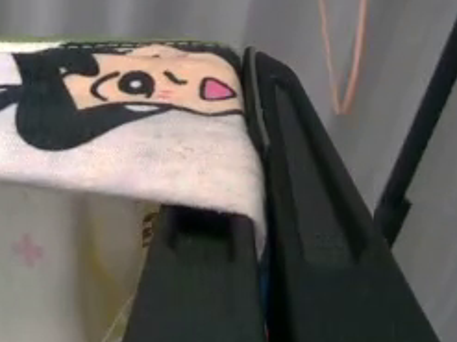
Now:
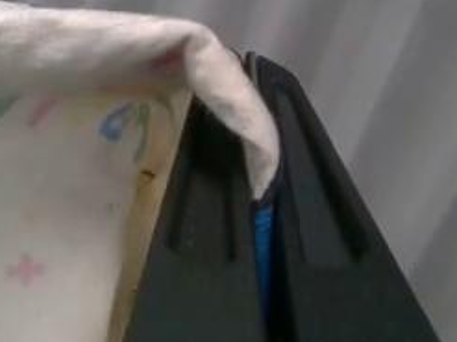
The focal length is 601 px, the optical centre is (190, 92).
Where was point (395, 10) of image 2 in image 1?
out of view
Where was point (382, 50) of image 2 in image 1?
out of view
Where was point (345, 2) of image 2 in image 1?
out of view
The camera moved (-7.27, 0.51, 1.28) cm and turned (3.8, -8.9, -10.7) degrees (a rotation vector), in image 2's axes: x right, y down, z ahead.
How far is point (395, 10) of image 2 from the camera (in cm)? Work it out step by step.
Same point in image 1: out of view, so can't triangulate
Depth by eye ≈ 112.2 cm
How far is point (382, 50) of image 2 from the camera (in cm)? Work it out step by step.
Same point in image 1: out of view, so can't triangulate
Depth by eye ≈ 115.3 cm
